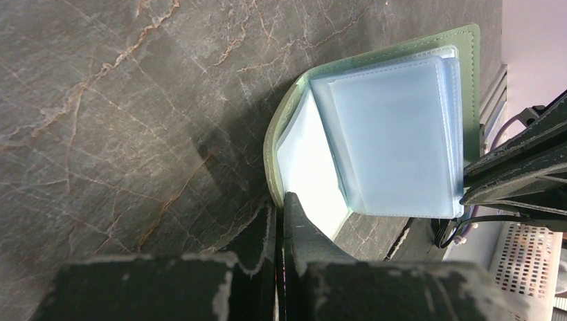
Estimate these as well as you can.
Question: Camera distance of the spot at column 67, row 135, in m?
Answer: 0.09 m.

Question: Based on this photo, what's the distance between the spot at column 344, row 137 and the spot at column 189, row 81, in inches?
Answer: 3 in.

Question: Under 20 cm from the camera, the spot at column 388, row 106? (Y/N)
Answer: Y.

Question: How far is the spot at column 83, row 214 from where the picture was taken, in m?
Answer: 0.10 m.

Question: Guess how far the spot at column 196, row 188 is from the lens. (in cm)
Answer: 12 cm.

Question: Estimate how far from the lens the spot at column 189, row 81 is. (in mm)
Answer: 116 mm.

